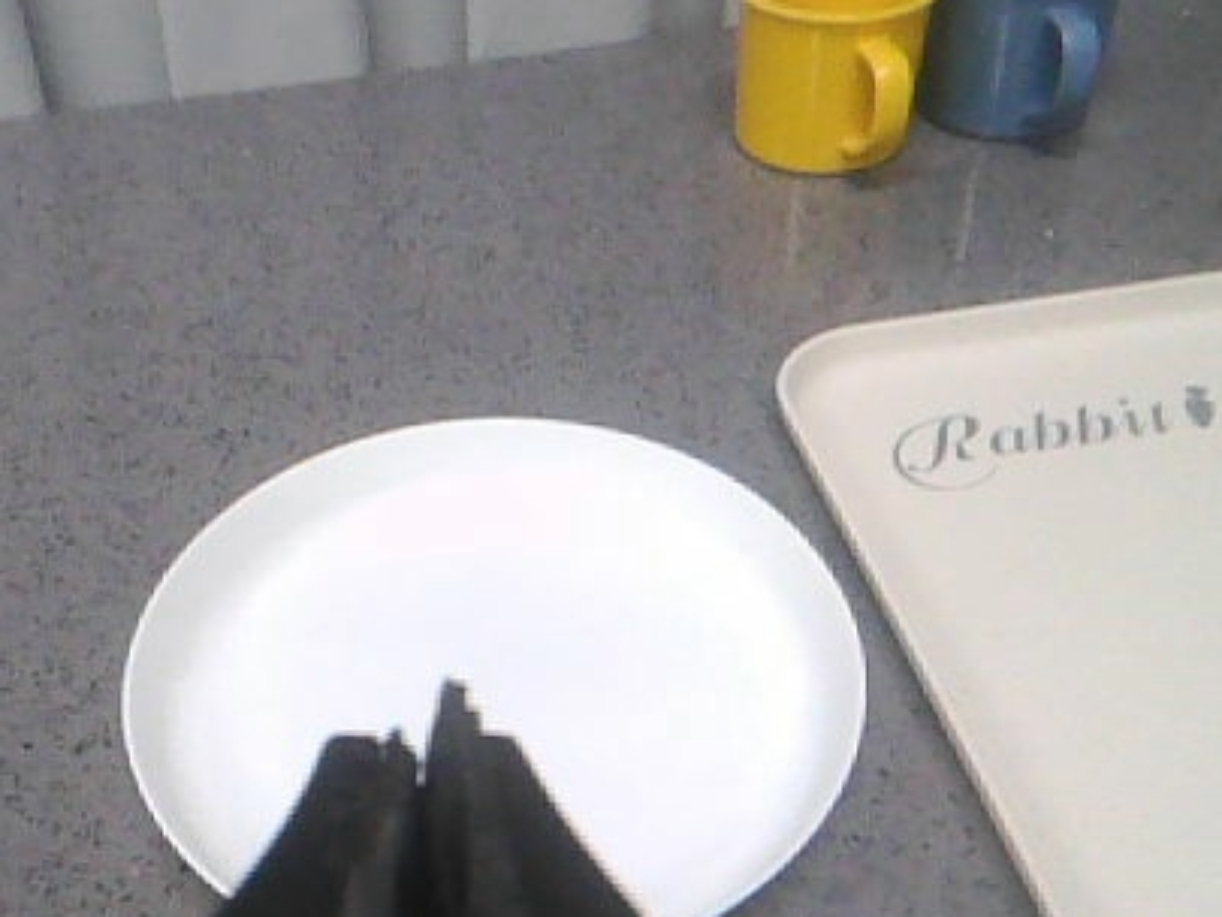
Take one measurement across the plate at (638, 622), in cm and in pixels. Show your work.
True size: about 18.6 cm
Edges: (138, 632), (865, 702)
Apparent size = sqrt((865 - 138)^2 + (702 - 632)^2) = 730 px
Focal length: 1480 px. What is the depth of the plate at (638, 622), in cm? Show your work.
Distance = focal length * true size / apparent size = 1480 * 18.6 / 730 = 37.7 cm
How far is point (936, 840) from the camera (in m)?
0.35
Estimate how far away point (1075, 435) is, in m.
0.44
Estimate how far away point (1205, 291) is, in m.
0.48
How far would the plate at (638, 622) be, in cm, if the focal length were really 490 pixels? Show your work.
Distance = focal length * true size / apparent size = 490 * 18.6 / 730 = 12.5 cm
